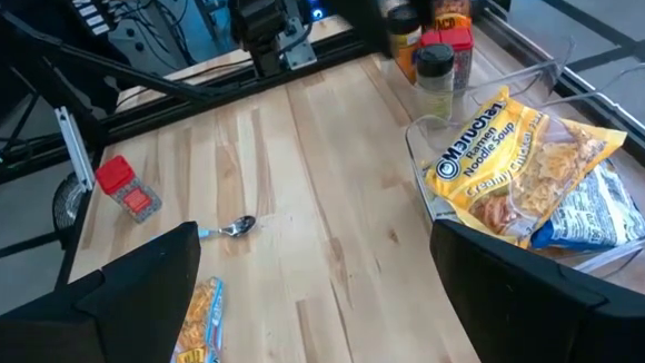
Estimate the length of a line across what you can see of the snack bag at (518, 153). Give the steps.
Real size ≈ 10.6 cm
Endpoints: (476, 114), (564, 196)
Size in the image = sqrt((564 - 476)^2 + (196 - 114)^2) = 120 px
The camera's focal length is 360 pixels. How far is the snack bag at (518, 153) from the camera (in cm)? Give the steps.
Depth = focal length * real size / size in the image = 360 * 10.6 / 120 = 31.8 cm
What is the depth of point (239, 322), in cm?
40.3
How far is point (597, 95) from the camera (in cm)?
44.0
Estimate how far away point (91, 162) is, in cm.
67.3
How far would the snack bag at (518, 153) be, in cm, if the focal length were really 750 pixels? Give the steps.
Depth = focal length * real size / size in the image = 750 * 10.6 / 120 = 66.2 cm
